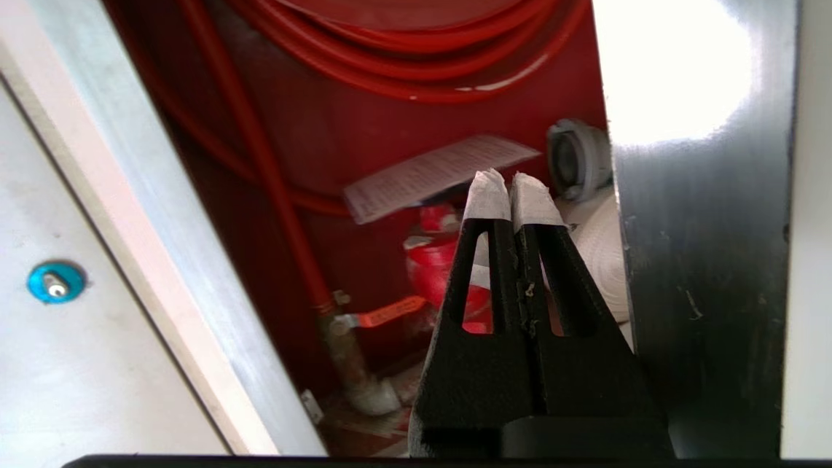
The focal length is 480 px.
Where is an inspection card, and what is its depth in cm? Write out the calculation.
Location: (437, 176)
Opposite edges: (349, 209), (514, 141)
Size in the image = √((514 − 349)² + (209 − 141)²) = 178 px
True size ≈ 19.8 cm
Distance = focal length × true size ÷ size in the image = 480 × 19.8 ÷ 178 = 53.4 cm
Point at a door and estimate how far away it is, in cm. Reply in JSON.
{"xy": [97, 351], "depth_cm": 56.5}
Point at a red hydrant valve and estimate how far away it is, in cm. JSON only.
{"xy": [437, 263], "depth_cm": 52.0}
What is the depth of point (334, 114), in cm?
55.0
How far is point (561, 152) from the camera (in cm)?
62.6
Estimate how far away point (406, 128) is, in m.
0.585
